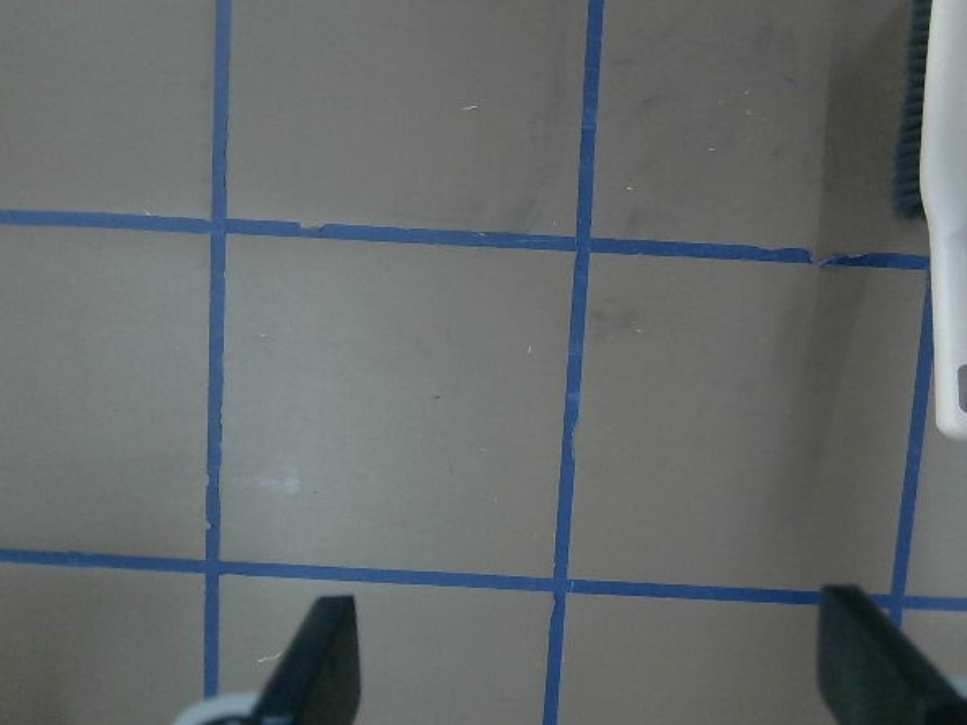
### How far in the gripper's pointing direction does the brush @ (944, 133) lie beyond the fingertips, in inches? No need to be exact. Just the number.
12

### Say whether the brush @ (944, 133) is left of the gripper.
no

